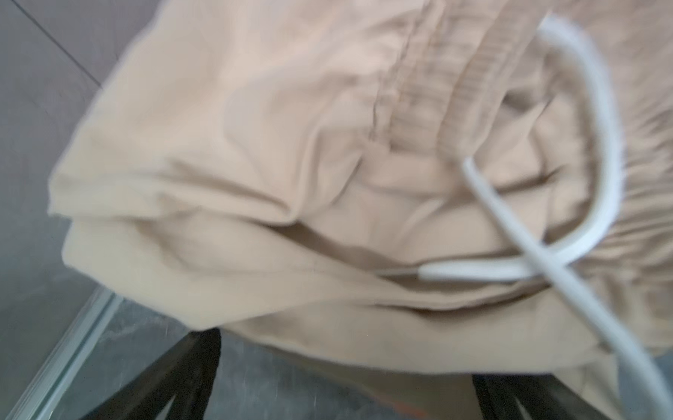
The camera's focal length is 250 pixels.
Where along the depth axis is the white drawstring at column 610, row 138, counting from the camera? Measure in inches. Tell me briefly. From the lens, the white drawstring at column 610, row 138 is about 2.6 inches away.
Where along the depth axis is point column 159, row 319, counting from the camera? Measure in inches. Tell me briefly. From the lens, point column 159, row 319 is about 7.2 inches away.
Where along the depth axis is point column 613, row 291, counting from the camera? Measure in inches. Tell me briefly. From the lens, point column 613, row 291 is about 2.4 inches away.
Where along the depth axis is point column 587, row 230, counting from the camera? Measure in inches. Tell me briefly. From the lens, point column 587, row 230 is about 2.5 inches away.
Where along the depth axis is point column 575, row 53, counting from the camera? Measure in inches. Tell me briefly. From the lens, point column 575, row 53 is about 2.8 inches away.
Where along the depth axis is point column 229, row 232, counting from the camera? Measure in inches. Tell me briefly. From the lens, point column 229, row 232 is about 3.8 inches away.
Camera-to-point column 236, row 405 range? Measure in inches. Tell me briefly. The range from the camera to point column 236, row 405 is 5.9 inches.
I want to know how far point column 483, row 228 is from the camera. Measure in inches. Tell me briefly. The z-distance from the camera to point column 483, row 228 is 2.9 inches.
